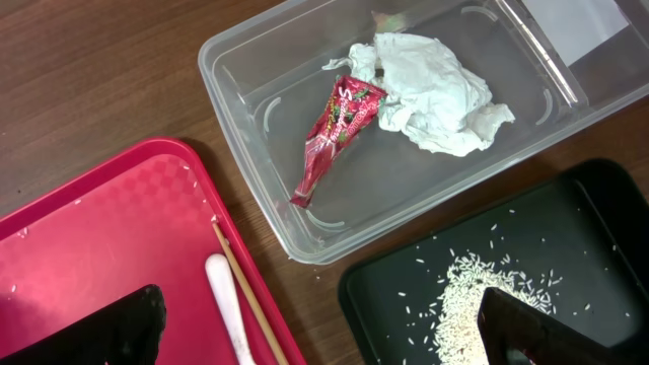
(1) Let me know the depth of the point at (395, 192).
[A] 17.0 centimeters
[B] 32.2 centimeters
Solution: B
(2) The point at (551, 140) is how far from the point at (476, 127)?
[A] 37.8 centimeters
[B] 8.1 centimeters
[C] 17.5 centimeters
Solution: B
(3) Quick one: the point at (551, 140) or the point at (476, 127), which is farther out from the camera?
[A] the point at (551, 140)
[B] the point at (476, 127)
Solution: B
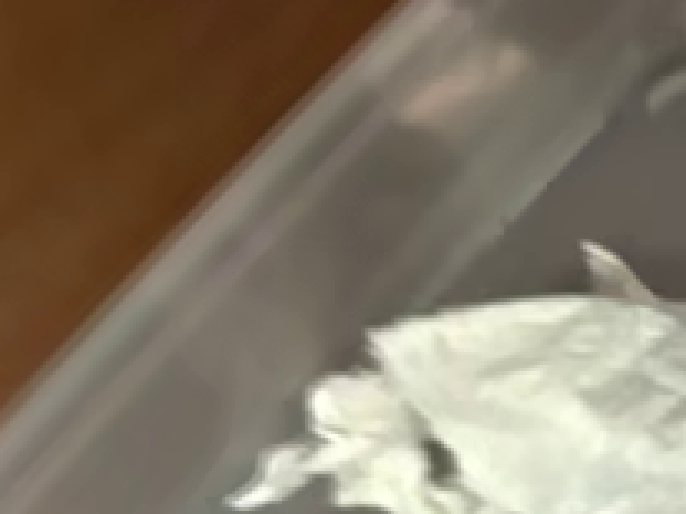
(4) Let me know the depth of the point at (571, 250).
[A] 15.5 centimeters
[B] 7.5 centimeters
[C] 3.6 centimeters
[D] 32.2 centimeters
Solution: D
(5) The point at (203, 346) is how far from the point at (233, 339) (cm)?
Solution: 1.1 centimeters
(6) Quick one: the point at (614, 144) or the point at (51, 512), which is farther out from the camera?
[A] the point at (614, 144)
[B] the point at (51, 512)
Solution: A
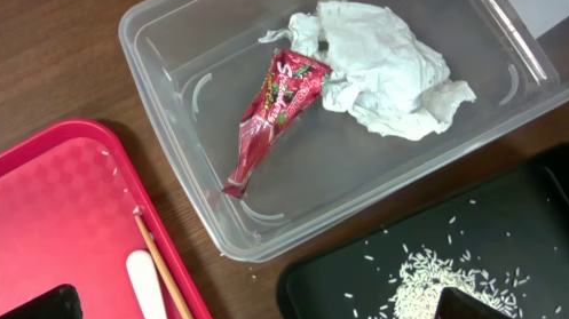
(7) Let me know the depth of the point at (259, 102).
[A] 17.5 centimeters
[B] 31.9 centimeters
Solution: B
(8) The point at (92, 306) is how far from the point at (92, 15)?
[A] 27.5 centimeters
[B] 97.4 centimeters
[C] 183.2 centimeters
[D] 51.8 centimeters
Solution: A
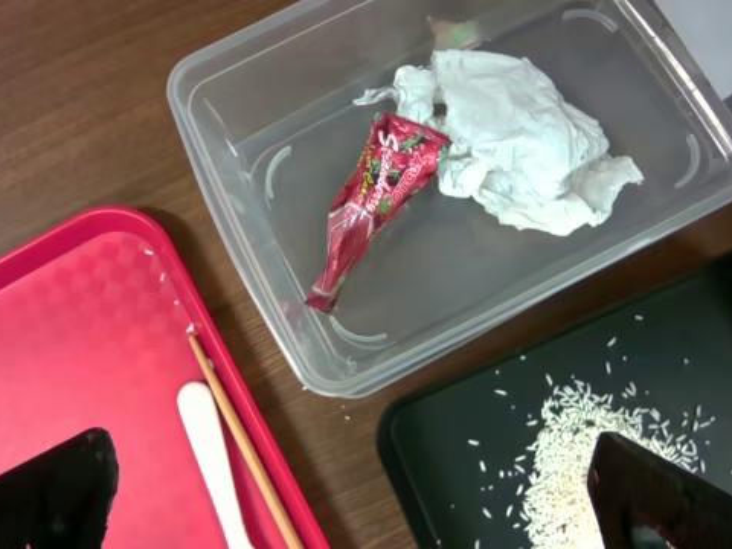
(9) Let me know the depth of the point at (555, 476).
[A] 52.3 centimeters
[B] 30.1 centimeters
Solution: B
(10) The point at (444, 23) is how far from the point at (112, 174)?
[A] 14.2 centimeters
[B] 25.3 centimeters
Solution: B
